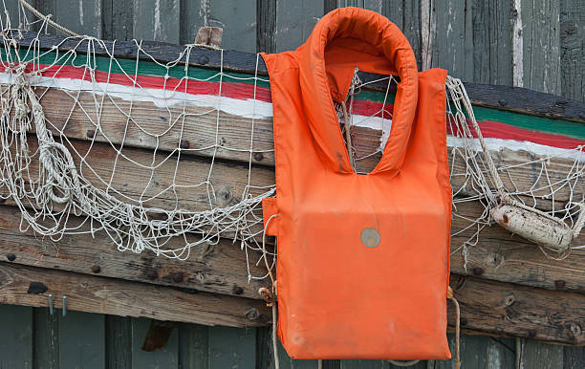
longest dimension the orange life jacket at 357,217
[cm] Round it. Approx. 62cm
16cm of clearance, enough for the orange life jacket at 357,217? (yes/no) No
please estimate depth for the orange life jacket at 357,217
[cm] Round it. Approx. 98cm
